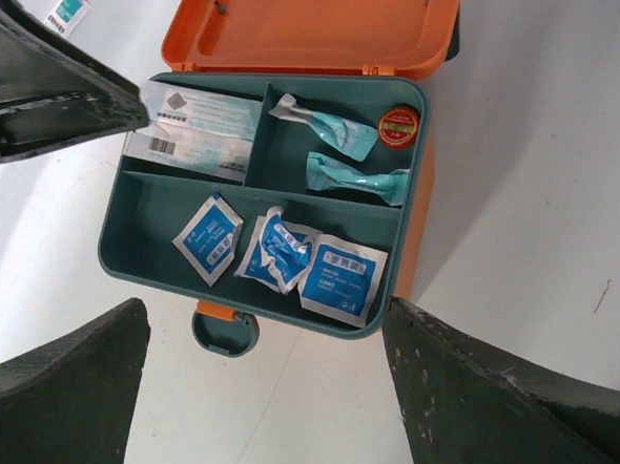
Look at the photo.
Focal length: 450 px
Between the dark teal tray located at [159, 194] and the white-and-teal pack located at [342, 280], which object is the farther one from the gripper's fingertips?
(1) the dark teal tray (2) the white-and-teal pack
(1)
Is my hand over to the left of the lid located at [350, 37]?
(1) No (2) Yes
(2)
For moving the white-and-teal pack to the lid, state the direction in the image: up or down.
(1) down (2) up
(2)
